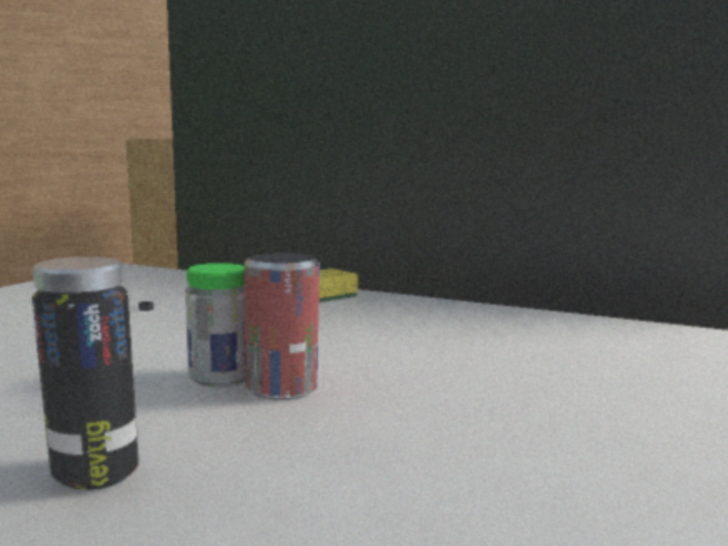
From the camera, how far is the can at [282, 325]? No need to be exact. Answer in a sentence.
Measured from the camera, the can at [282, 325] is 23 inches away.
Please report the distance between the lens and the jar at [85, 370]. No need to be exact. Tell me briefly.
The jar at [85, 370] is at a depth of 16 inches.
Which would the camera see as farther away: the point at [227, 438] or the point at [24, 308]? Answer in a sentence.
In terms of distance to the camera, between the point at [227, 438] and the point at [24, 308] the larger belongs to the point at [24, 308].
